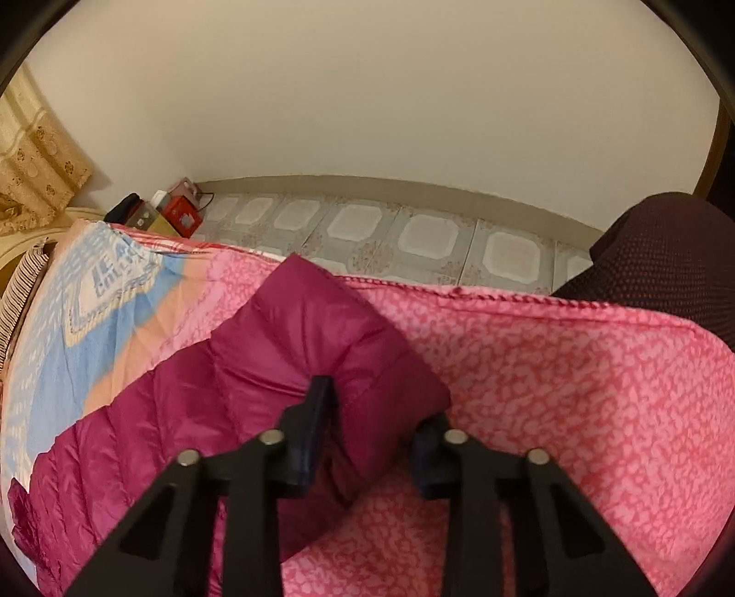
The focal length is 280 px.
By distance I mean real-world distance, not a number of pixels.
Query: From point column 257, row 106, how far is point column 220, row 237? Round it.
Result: 68 cm
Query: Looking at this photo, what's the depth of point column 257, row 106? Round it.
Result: 82 cm
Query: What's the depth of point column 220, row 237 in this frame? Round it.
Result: 125 cm
